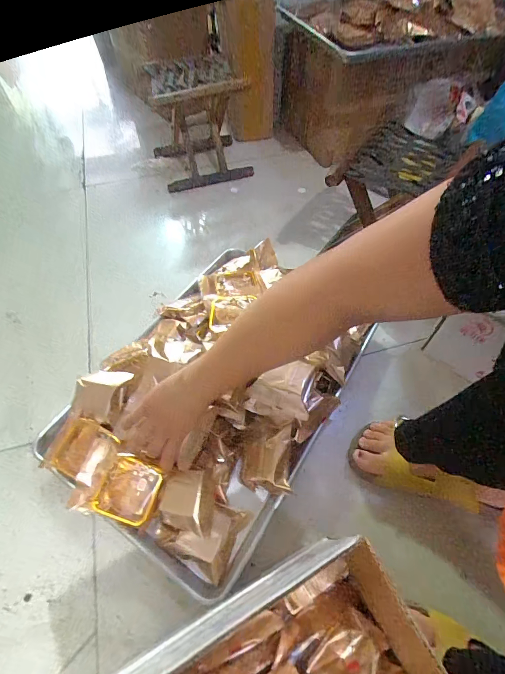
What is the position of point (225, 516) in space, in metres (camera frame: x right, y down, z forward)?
(-0.043, 0.286, 0.538)

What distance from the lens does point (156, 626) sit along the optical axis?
1.565 ft

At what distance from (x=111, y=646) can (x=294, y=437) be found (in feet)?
1.263

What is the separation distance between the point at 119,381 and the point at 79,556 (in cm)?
27.7

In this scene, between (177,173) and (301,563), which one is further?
(177,173)

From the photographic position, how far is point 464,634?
442mm

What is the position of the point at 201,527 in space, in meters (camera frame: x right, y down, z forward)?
(-0.076, 0.284, 0.504)

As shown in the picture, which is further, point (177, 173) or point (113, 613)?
point (177, 173)

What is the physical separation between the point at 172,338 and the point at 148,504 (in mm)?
288

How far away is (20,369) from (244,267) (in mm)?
535

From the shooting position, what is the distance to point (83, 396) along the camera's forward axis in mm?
595

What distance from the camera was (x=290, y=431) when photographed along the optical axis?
0.581m

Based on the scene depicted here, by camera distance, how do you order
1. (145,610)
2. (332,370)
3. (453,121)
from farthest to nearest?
(453,121) → (332,370) → (145,610)

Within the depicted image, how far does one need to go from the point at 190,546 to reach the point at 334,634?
0.252 m

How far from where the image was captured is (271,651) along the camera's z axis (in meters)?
0.329

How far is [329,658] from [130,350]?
0.532m

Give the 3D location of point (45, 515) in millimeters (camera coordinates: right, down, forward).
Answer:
(-345, 297, 562)

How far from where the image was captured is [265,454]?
57.4 cm

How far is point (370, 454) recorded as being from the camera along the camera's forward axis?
22.01 inches

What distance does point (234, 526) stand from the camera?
1.761ft

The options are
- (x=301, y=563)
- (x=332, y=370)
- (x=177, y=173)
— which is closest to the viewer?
(x=301, y=563)

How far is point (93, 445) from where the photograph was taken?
1.782 ft

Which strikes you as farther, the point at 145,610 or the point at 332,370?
the point at 332,370
